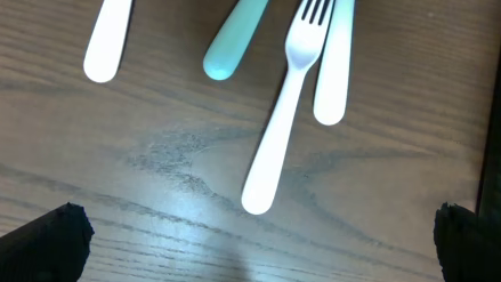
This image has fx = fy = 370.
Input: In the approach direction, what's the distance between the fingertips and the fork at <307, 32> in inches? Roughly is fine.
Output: 7
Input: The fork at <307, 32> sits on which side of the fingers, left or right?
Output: right
